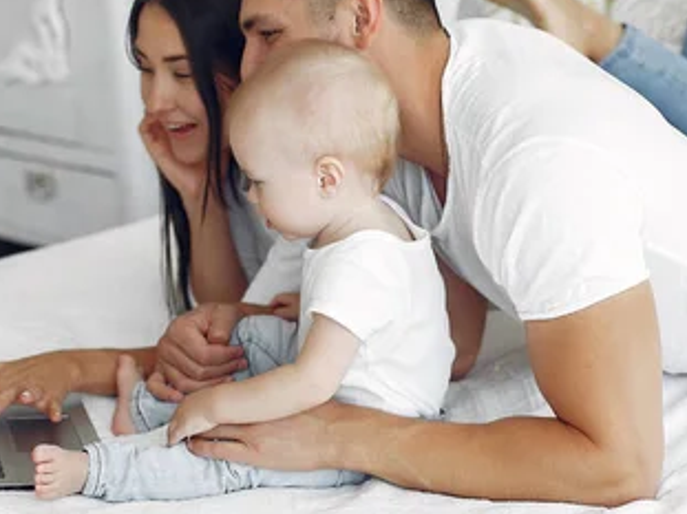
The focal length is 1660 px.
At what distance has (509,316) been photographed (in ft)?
7.20

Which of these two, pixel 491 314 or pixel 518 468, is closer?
pixel 518 468

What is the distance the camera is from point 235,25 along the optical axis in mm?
2068

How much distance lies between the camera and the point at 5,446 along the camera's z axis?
173 centimetres

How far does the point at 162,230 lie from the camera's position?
2277 mm

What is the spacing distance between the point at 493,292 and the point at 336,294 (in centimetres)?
32

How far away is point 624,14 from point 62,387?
133 centimetres

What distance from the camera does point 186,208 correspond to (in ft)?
7.18

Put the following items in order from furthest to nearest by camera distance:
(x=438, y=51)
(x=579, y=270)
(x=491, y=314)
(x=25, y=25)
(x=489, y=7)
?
(x=25, y=25) > (x=489, y=7) > (x=491, y=314) > (x=438, y=51) > (x=579, y=270)

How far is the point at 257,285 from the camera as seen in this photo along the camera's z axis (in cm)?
201

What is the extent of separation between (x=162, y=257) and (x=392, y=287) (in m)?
0.83

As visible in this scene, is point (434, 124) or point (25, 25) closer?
point (434, 124)

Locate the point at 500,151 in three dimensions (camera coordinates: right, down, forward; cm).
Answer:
(15, -10, 155)

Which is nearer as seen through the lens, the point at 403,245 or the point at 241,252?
the point at 403,245

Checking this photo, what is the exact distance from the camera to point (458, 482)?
5.16ft

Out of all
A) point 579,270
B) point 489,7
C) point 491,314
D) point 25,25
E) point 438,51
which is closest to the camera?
point 579,270

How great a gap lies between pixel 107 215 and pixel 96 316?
1.29 metres

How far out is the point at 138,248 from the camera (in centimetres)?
250

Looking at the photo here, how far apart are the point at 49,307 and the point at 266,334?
1.57 feet

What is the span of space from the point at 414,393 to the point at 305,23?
0.41 m

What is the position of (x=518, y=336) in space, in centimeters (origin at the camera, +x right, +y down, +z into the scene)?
(22, 10, 212)

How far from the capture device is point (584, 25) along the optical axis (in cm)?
235

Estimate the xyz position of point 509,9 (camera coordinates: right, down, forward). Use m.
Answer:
(0.25, -0.38, 2.52)
